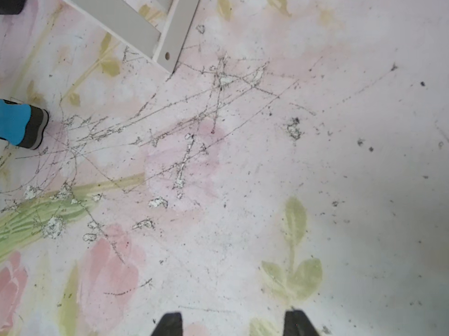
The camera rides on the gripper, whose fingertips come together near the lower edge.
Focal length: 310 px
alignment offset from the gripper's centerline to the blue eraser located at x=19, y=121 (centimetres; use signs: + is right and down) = [-20.6, 2.3]
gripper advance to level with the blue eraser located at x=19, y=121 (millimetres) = 218
